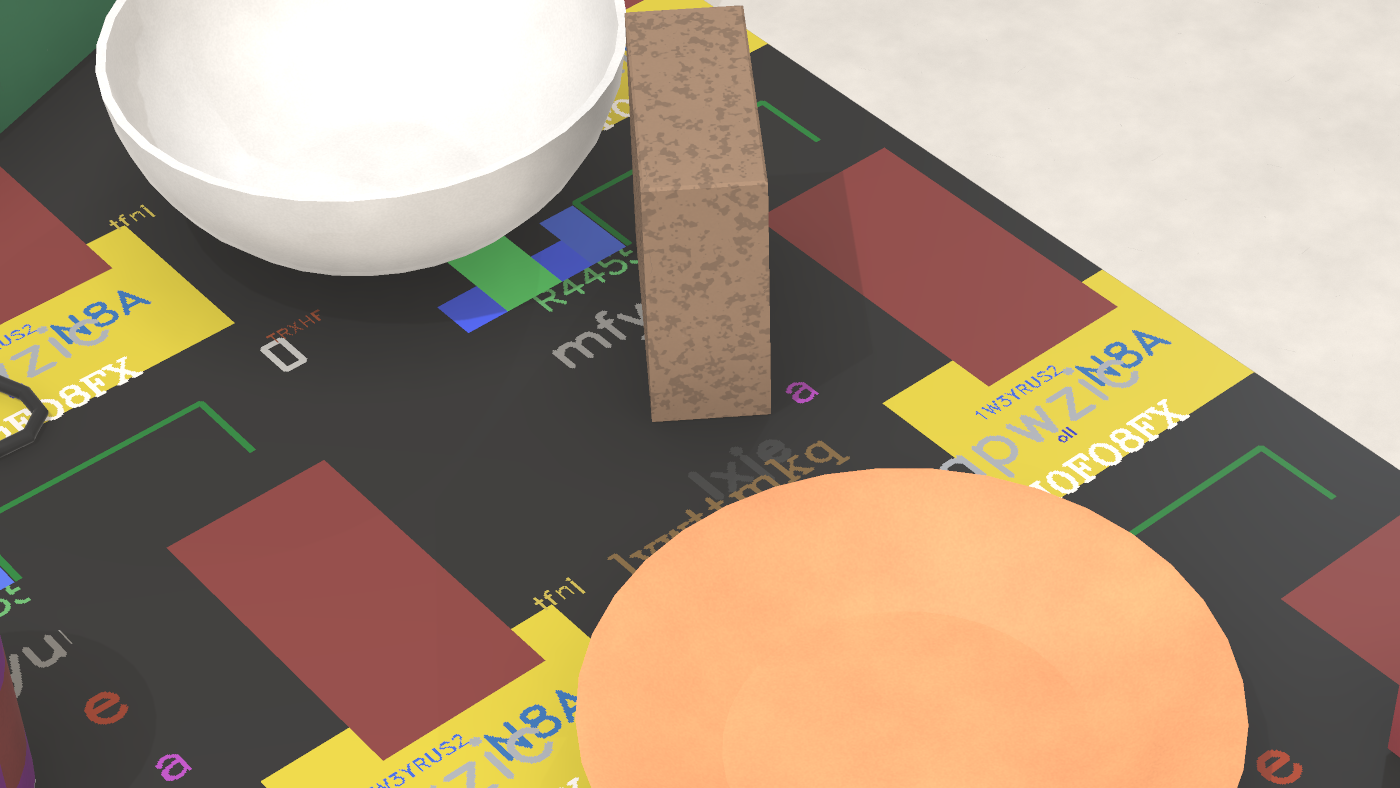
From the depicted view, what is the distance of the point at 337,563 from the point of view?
87.8 cm

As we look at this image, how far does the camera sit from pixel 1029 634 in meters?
0.84

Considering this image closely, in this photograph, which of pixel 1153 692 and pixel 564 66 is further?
pixel 564 66

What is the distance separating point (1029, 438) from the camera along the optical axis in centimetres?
90.8

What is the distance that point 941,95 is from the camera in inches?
100.45

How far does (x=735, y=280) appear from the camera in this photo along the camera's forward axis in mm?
882

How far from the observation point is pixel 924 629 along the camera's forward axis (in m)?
0.85

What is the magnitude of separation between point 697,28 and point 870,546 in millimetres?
165

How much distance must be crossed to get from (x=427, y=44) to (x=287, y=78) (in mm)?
47

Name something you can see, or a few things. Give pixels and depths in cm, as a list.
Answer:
- bowl (360, 118): 102.1 cm

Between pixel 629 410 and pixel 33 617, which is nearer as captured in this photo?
pixel 33 617

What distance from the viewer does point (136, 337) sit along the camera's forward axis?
95.1cm

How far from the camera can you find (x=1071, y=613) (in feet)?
2.76

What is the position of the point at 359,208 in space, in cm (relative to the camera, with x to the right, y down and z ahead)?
(-9.8, -5.3, 90.0)

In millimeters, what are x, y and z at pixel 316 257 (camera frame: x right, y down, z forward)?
(-113, -40, 923)

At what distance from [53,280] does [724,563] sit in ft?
0.83

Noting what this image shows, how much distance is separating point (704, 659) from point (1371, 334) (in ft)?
5.16

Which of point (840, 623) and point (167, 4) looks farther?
point (167, 4)
